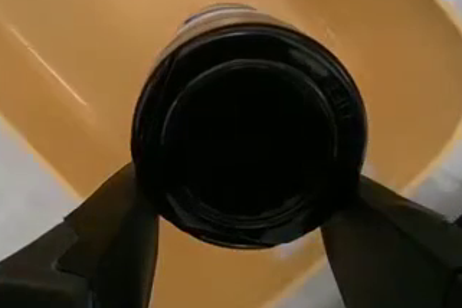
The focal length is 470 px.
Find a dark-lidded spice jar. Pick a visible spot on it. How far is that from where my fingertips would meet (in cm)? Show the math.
Where the fingertips would meet: at (239, 180), depth ≈ 10.9 cm
Dark-lidded spice jar: at (246, 136), depth ≈ 8.2 cm
Forward = object depth - fingertip depth = 8.2 - 10.9 = -2.7 cm
Right of the fingertips ≈ -0.1 cm
Down from the fingertips ≈ -1.2 cm
Distance = √(forward² + right² + down²) = √((-2.7)² + (-0.1)² + (-1.2)²) = 3.0 cm
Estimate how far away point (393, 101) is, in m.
0.180
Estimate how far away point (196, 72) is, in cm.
8.0
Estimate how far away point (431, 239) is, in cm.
6.7
